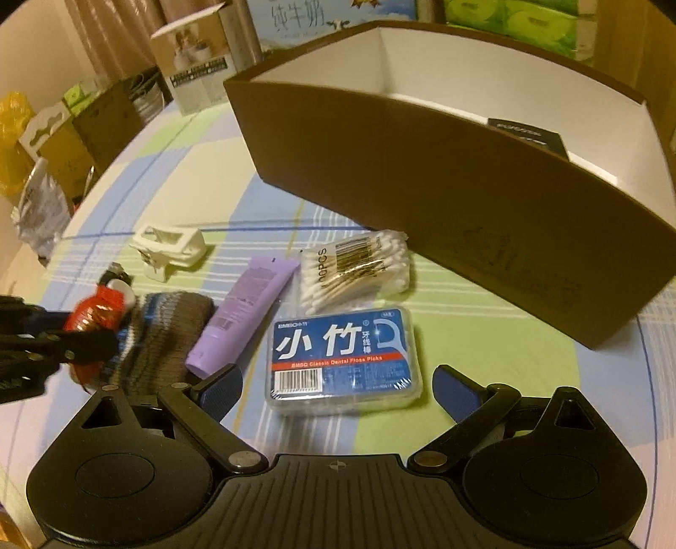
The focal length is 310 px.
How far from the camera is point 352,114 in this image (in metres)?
0.164

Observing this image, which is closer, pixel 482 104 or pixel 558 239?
pixel 558 239

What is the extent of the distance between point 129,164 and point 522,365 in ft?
1.948

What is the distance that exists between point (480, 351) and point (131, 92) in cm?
158.0

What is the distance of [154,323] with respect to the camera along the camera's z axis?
0.209 m

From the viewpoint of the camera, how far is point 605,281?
0.408ft

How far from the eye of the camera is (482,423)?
0.229ft

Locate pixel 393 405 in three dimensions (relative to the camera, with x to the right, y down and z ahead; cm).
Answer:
(3.2, 6.3, 16.8)

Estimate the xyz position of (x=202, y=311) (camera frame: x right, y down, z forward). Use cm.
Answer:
(-9.7, 1.3, 21.4)

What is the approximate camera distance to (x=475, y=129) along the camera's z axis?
12.2 cm

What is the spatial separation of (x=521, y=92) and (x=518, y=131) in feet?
0.305

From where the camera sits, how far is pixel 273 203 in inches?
11.49

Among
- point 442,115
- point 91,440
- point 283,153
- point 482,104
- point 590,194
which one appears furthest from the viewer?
point 482,104

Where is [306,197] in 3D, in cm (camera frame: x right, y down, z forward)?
(-2.8, -8.7, 27.9)

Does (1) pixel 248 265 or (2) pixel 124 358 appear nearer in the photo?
(2) pixel 124 358

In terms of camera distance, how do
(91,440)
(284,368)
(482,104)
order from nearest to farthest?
(91,440) < (284,368) < (482,104)

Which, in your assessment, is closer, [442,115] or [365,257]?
[442,115]

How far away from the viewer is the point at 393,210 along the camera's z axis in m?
0.213

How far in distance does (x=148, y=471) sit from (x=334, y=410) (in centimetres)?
13.0

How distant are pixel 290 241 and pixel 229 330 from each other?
100mm

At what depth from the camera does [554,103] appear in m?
0.239

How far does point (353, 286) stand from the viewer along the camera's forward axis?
20.6 cm

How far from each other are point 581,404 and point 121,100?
5.020 feet
